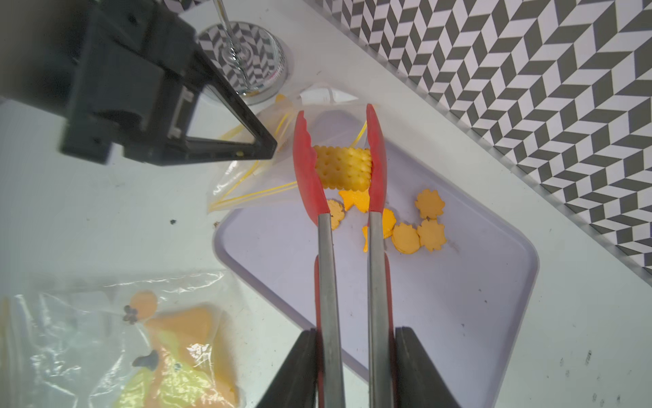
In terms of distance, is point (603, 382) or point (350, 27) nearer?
point (603, 382)

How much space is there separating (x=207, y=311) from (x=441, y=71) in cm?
46.9

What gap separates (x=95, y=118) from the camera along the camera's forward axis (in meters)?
0.102

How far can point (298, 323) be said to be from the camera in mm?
270

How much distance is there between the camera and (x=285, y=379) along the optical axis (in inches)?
2.52

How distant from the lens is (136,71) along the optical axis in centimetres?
10.6

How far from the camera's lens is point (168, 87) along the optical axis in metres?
0.128

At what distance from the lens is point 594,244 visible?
36.6 centimetres

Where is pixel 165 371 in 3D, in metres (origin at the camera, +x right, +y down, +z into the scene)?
(-0.178, 0.156, 0.237)

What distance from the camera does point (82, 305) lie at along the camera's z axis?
24.6 cm

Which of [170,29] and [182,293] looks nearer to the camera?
[170,29]

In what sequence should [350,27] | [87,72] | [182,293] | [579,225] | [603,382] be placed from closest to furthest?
[87,72] < [182,293] < [603,382] < [579,225] < [350,27]

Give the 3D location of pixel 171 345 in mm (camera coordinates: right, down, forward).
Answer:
(-177, 135, 245)

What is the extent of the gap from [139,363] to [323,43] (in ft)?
1.690

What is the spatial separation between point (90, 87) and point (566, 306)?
51.7cm

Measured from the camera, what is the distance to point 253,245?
0.290 metres

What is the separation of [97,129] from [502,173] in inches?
19.05

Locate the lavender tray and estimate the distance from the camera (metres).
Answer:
(458, 300), 0.305 metres

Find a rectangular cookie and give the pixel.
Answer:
(341, 166)
